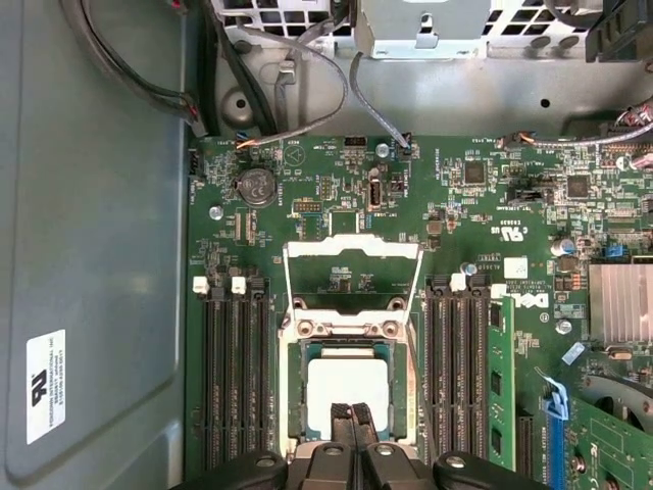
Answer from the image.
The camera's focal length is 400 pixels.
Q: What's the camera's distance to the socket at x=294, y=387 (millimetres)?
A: 223 mm.
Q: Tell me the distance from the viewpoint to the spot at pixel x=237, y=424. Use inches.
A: 8.7 in.
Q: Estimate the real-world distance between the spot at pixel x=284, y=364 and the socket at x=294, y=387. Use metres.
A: 0.014 m.
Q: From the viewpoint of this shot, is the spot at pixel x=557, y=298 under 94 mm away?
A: Nope.
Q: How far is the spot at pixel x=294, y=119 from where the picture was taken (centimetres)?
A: 24.8 cm.
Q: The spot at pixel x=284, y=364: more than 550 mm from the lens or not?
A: Nope.
